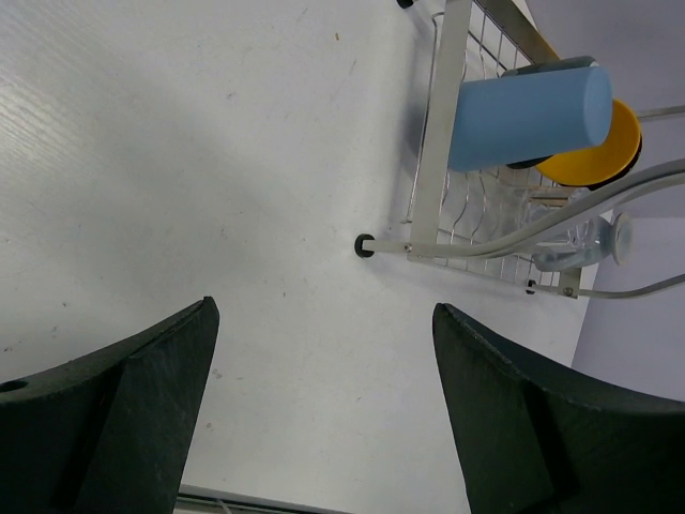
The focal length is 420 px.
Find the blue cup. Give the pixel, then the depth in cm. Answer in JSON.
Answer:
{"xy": [530, 118], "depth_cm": 33.6}

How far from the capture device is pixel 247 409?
34.5 centimetres

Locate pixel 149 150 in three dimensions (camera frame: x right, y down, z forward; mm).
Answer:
(-128, -73, 278)

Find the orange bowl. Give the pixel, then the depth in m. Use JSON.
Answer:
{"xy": [610, 150], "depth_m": 0.505}

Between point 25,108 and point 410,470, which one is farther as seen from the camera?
point 410,470

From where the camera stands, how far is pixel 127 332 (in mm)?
279

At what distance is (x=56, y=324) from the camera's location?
25.2 cm

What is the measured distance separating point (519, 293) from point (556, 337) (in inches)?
7.17

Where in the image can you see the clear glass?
[582,240]

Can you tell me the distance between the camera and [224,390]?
0.329 m

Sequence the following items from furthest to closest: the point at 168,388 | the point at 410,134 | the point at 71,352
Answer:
the point at 410,134, the point at 71,352, the point at 168,388

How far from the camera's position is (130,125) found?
0.269 m

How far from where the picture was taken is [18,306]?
23.9cm

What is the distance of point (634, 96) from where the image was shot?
0.656 m

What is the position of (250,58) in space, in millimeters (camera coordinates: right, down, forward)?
(-69, -155, 320)

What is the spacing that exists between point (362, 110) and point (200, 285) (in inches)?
8.75

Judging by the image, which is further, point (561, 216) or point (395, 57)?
point (395, 57)

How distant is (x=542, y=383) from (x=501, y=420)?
14 mm

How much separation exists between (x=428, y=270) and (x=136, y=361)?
422mm

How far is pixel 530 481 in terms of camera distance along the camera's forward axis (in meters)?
0.073
